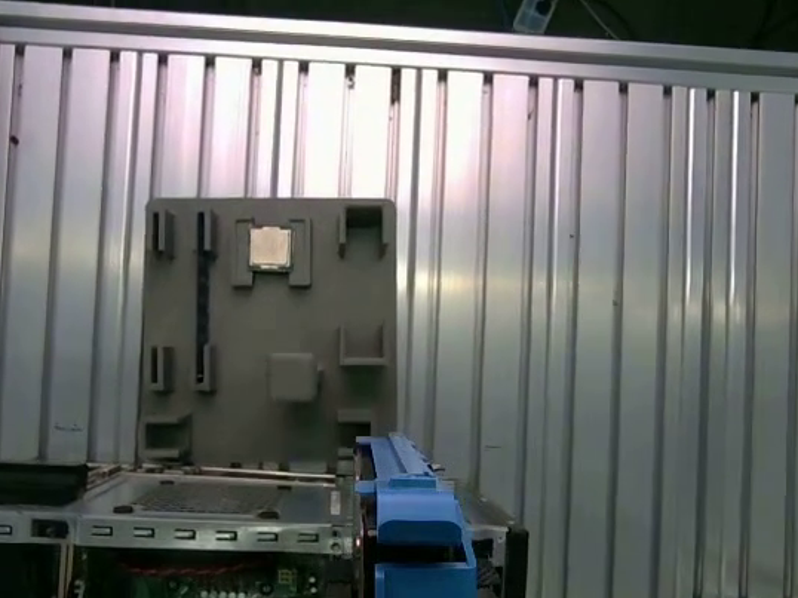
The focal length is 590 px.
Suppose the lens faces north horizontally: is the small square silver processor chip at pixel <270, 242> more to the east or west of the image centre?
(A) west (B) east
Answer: A
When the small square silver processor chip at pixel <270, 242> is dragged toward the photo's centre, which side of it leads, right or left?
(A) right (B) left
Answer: A
